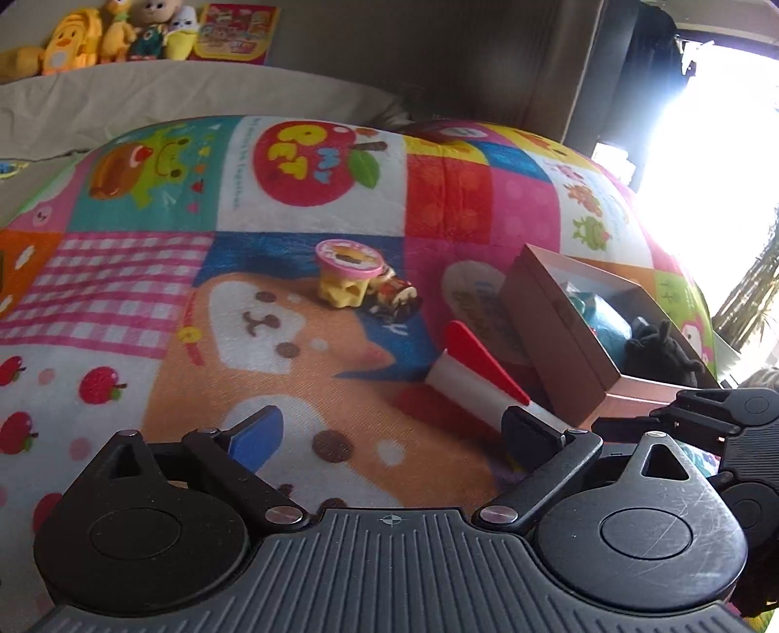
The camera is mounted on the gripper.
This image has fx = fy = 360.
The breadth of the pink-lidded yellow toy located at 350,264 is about 4.8 cm.
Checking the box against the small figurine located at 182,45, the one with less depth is the box.
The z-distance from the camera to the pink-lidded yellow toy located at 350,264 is 27.4 cm.
